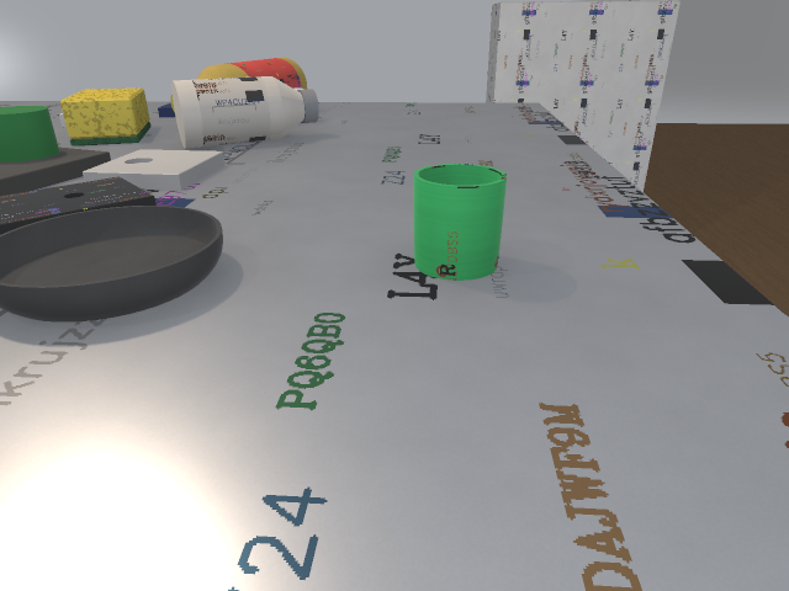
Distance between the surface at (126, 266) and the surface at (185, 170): 15.1 centimeters
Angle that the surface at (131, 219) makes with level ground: 80°
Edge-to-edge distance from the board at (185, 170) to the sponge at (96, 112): 9.1 centimeters
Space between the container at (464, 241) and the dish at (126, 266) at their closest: 8.4 centimeters
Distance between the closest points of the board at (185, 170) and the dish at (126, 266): 9.4 centimeters
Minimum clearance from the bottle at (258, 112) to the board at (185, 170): 3.9 centimeters
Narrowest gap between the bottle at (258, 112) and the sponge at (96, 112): 3.8 centimeters
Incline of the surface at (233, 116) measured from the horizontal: 89°
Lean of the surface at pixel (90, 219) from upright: 5°
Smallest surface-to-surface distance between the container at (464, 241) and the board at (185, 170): 19.2 centimeters
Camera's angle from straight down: 64°
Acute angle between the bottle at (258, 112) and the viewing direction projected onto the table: 64°
